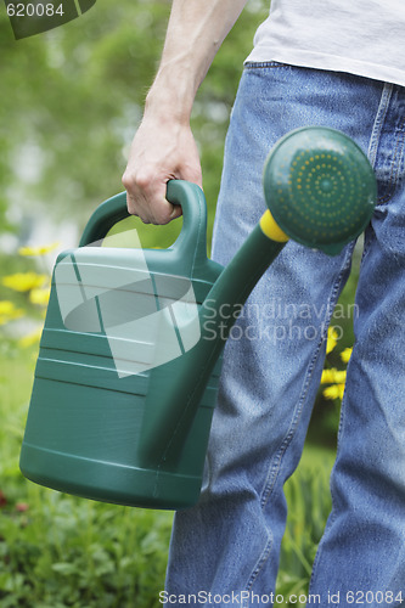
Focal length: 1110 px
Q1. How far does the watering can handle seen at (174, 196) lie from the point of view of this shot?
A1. Close to 1.220m.

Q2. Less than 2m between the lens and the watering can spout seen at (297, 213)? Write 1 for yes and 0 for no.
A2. 1

